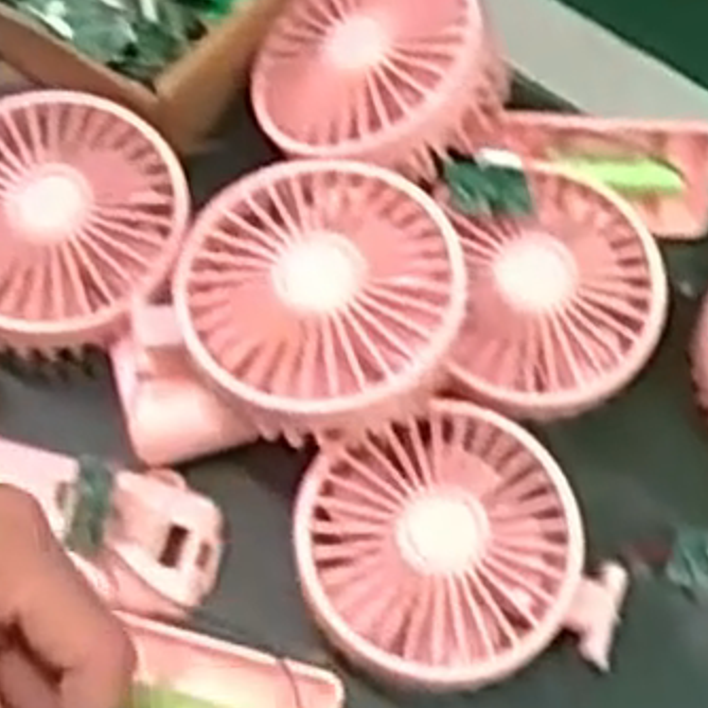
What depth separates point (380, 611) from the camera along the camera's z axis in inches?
18.46

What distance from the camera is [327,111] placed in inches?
20.39

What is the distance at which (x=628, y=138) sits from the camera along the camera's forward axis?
0.54 m

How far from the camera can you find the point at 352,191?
0.48m

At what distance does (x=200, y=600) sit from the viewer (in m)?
0.49

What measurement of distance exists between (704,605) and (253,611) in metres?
0.15

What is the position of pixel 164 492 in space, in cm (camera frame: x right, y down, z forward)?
(-6.2, 4.5, 49.7)

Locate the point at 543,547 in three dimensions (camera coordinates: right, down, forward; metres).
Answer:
(0.060, 0.061, 0.476)

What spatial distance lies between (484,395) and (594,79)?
169 mm

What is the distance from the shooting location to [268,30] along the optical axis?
53.0cm

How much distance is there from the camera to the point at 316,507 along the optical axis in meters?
0.47

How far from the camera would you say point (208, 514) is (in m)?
0.50

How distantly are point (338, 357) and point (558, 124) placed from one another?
5.42 inches

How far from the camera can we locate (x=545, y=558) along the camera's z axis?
474 mm

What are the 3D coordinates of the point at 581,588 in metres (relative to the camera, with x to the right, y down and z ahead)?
(0.072, 0.074, 0.479)
